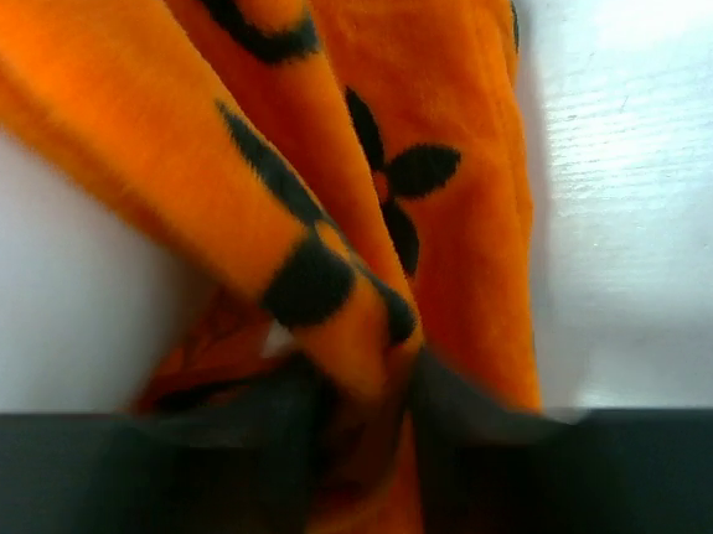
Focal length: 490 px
Depth-wise, the pillowcase at [344, 157] or the surface at [106, 63]: which comes first?

surface at [106, 63]

I need to know which is nearer the camera, the surface at [602, 328] or the surface at [420, 55].

surface at [420, 55]

what depth is the surface at [451, 172] at
Measure in meters. Number only.

0.141

ok so the surface at [476, 175] and the surface at [655, 488], which one is further away from the camera in this shot

surface at [476, 175]

From this vantage point, how far off is the surface at [391, 81] in meters? Number only.

0.141

